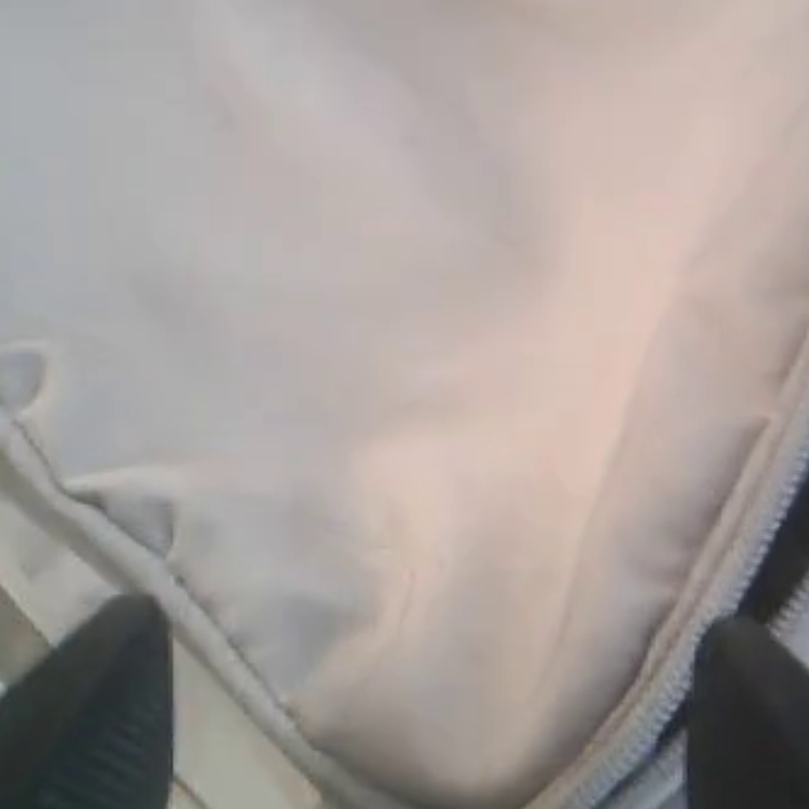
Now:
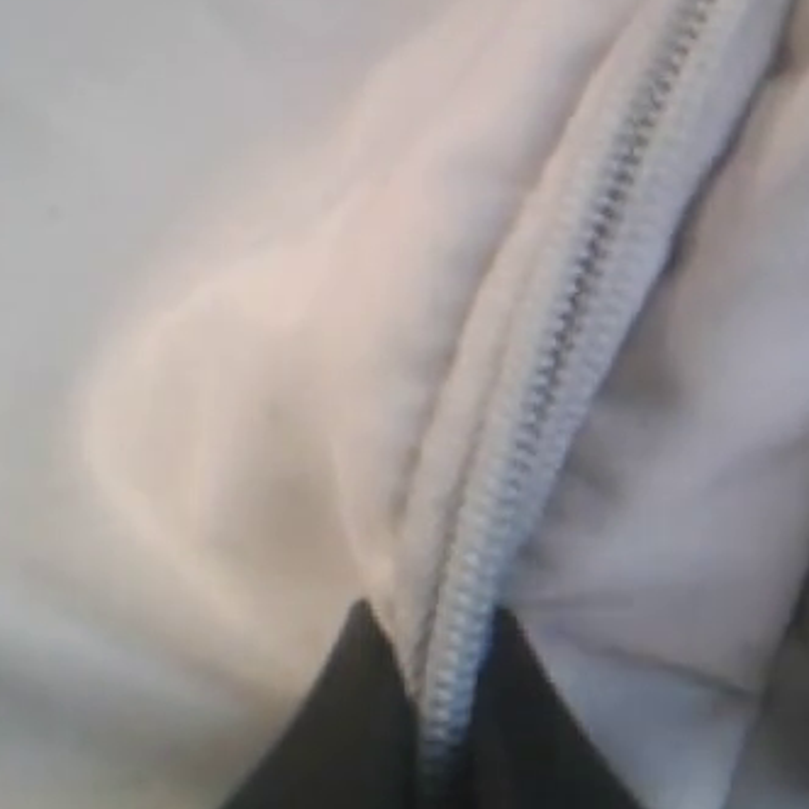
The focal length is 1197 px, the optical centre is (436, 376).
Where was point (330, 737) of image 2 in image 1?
on the gripper
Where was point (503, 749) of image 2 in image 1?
on the gripper
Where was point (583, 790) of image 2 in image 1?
on the gripper
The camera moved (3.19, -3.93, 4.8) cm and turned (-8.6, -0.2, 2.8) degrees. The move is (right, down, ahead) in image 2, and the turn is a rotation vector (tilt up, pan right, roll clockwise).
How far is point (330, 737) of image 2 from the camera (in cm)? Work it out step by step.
Same point in image 1: it moves with the camera, so can't triangulate
Estimated depth: about 8.9 cm
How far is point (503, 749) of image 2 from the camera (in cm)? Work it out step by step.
Same point in image 1: it moves with the camera, so can't triangulate
Estimated depth: about 8.9 cm
